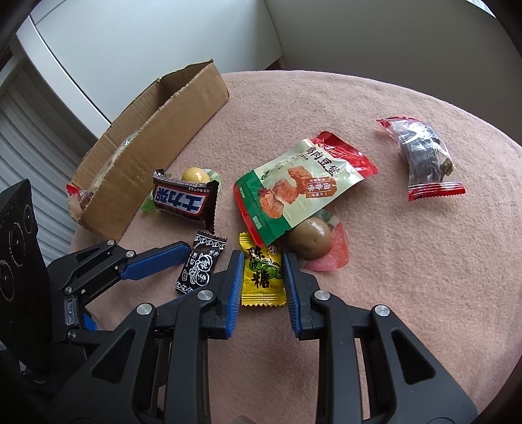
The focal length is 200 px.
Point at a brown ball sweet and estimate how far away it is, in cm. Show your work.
Location: (309, 239)
Endpoints: (298, 224), (322, 256)
Span in the image = sqrt((322 - 298)^2 + (256 - 224)^2) = 40 px
Actual span ≈ 2.4 cm
Distance = focal length * actual span / span in the image = 200 * 2.4 / 40 = 12.0 cm
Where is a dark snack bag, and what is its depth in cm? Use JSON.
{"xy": [200, 265], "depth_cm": 12.9}
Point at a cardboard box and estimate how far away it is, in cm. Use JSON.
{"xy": [176, 105], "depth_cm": 18.5}
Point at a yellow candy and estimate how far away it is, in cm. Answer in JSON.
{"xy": [192, 174], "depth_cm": 17.0}
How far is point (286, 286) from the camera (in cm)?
10.0
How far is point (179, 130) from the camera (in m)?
0.20
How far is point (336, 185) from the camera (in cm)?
11.6
